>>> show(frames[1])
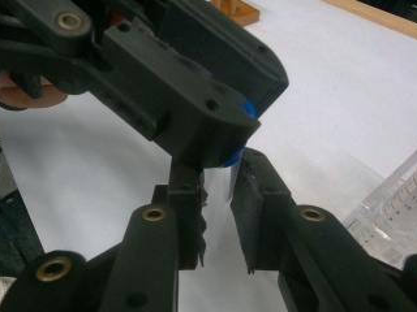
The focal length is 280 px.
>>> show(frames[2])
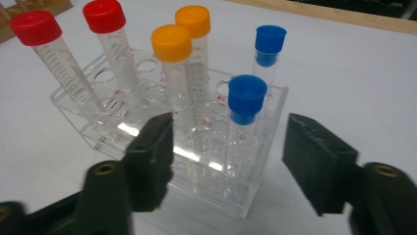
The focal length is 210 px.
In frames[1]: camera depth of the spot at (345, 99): 31cm
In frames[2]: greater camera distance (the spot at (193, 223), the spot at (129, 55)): the spot at (193, 223)
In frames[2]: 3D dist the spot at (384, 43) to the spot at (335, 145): 34cm
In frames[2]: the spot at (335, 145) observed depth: 7cm
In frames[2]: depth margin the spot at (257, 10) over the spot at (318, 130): 30cm
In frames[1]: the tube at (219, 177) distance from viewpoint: 9cm
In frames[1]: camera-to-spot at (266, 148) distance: 26cm
